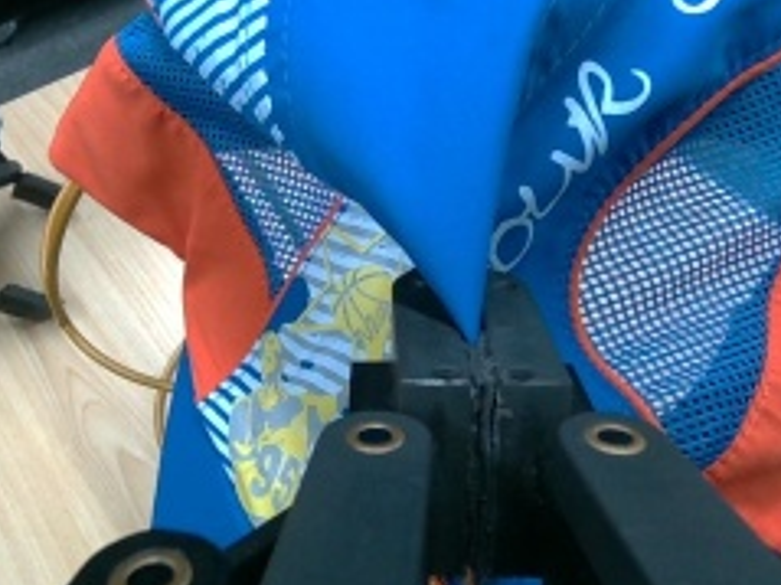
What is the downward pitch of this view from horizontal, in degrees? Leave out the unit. 56
